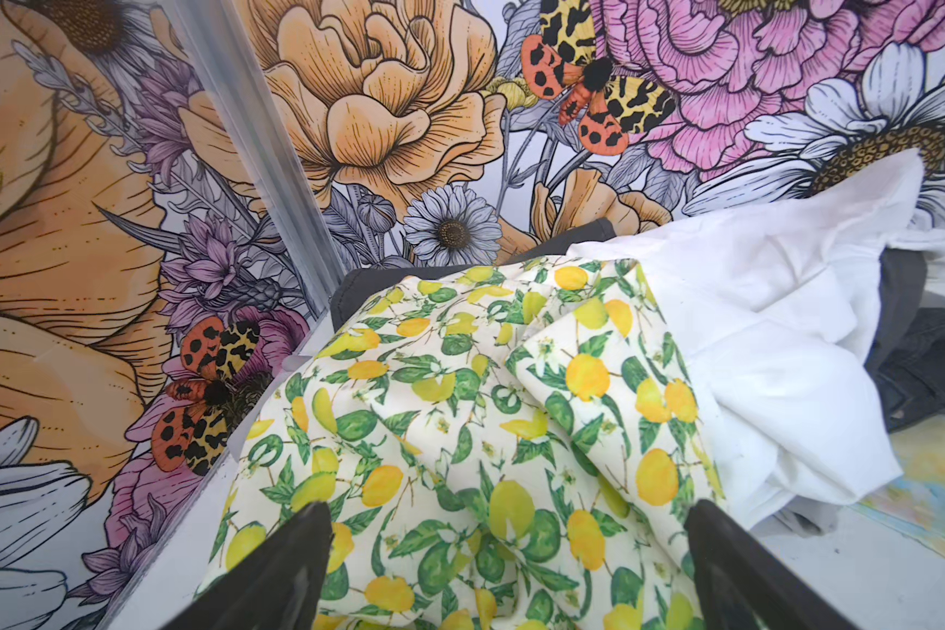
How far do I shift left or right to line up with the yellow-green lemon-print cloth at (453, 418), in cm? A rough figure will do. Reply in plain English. Measured sideways from the fingers, the position of the yellow-green lemon-print cloth at (453, 418) is 3 cm to the left.
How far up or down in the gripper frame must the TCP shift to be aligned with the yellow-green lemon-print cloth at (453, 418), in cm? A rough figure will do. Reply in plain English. For the arm to point straight at the yellow-green lemon-print cloth at (453, 418), its up/down shift in the gripper frame is 3 cm down.
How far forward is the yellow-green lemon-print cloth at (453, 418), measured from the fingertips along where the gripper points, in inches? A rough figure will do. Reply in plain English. The approach-axis offset between the TCP and the yellow-green lemon-print cloth at (453, 418) is 3 in.
